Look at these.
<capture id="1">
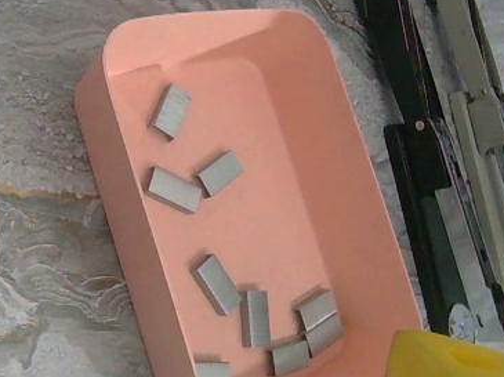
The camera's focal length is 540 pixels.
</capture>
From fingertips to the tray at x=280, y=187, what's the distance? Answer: 202 millimetres
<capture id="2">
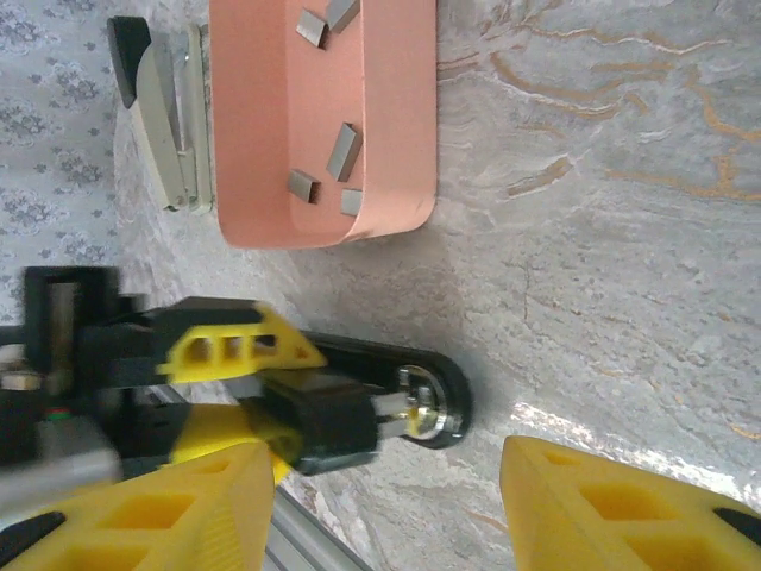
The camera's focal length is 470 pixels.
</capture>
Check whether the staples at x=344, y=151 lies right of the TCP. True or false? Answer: false
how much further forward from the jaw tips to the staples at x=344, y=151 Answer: 160 millimetres
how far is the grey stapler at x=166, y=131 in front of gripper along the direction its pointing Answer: 304 millimetres
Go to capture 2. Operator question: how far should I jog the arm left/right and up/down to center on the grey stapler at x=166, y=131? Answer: 166 millimetres to the left and 28 millimetres up
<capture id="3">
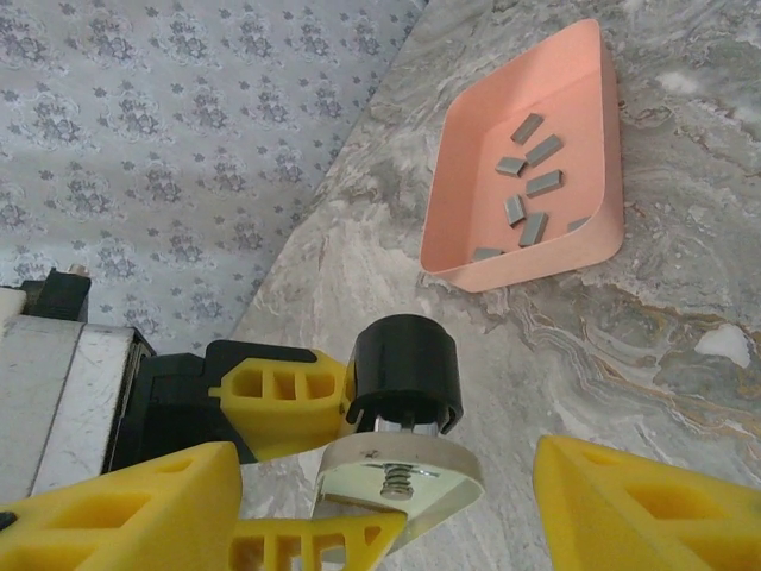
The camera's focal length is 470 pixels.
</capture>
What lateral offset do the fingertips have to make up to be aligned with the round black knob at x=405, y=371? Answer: 4 millimetres to the right
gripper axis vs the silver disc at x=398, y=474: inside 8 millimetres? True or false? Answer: false
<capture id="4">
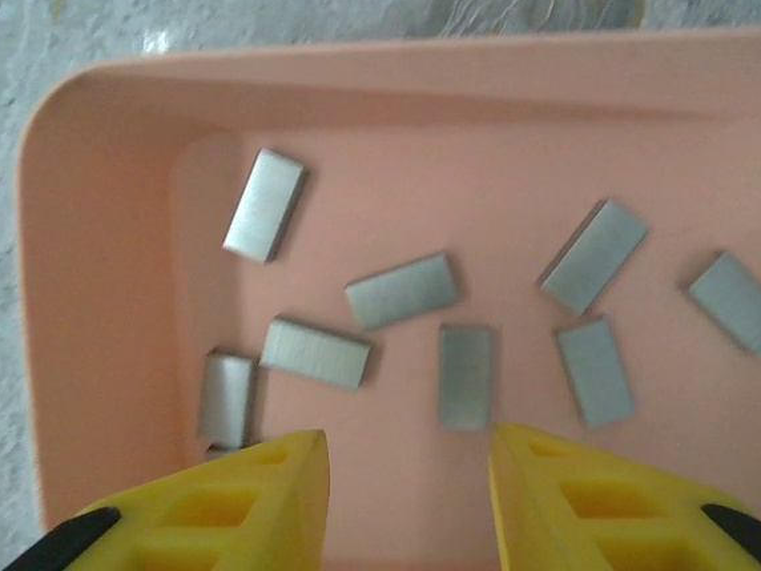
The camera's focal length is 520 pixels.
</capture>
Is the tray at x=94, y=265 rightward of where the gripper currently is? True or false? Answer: false
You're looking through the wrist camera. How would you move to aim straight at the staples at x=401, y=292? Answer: 1 millimetre to the left and 8 millimetres up
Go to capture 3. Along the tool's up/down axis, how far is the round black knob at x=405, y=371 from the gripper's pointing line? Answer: 6 millimetres up
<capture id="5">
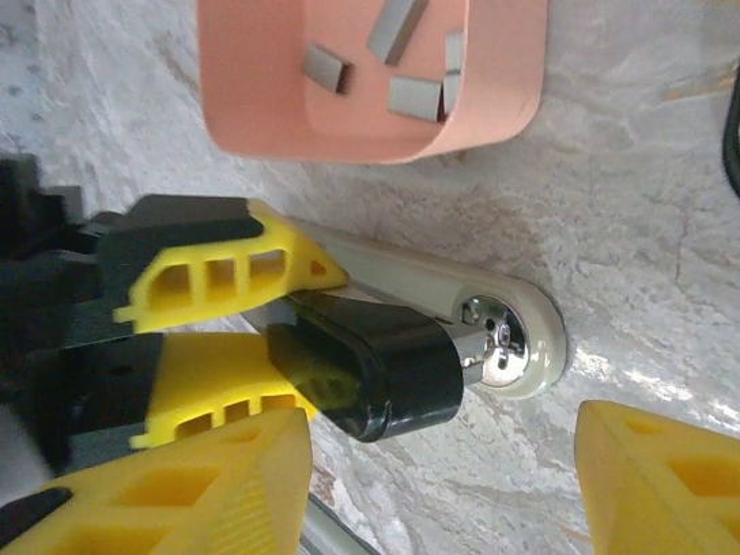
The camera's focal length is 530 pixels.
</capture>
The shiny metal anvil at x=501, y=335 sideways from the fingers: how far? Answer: 18 millimetres to the right
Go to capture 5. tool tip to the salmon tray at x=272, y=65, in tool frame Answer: 67 millimetres to the left, 40 millimetres up and 152 millimetres forward
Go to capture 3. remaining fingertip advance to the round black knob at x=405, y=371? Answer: 22 millimetres
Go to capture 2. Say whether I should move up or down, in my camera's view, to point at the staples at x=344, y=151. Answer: up
